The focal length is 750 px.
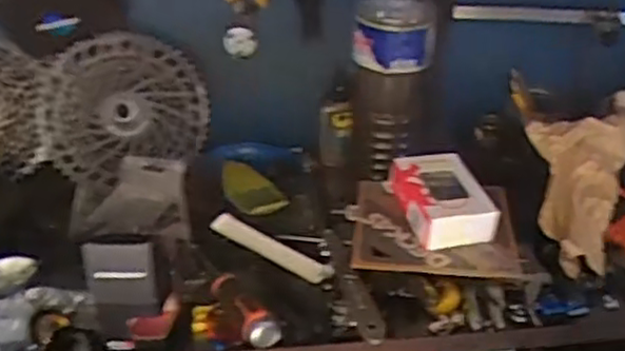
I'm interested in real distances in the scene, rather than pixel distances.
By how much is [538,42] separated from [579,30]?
5.8 centimetres

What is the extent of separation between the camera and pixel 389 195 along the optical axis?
0.913 meters

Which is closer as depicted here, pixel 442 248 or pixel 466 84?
pixel 442 248

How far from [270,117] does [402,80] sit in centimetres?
28.6

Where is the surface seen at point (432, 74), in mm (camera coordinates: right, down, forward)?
(157, -132, 964)

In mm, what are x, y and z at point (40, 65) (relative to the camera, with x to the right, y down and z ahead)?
(-324, -132, 948)

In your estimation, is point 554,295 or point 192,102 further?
point 192,102

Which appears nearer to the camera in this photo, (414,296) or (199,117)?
(414,296)

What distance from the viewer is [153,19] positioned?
3.058 feet

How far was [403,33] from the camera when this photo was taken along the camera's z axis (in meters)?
0.889

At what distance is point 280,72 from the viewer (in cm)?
106.5

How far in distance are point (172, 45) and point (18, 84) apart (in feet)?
0.614

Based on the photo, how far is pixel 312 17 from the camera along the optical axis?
3.169 feet

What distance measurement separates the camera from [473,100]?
1026 millimetres

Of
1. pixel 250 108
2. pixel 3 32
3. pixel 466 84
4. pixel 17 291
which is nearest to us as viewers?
pixel 17 291

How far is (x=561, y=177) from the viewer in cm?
86.4

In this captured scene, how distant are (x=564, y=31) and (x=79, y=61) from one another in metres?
0.625

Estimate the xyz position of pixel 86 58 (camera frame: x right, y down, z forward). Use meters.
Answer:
(-0.266, -0.139, 0.933)

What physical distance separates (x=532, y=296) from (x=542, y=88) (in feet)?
1.228

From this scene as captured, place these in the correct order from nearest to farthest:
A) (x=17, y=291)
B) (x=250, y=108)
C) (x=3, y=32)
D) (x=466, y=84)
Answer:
(x=17, y=291)
(x=3, y=32)
(x=466, y=84)
(x=250, y=108)

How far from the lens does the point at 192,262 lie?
86.7 cm

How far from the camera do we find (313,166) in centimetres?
104.6

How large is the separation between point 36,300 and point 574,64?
0.743 metres
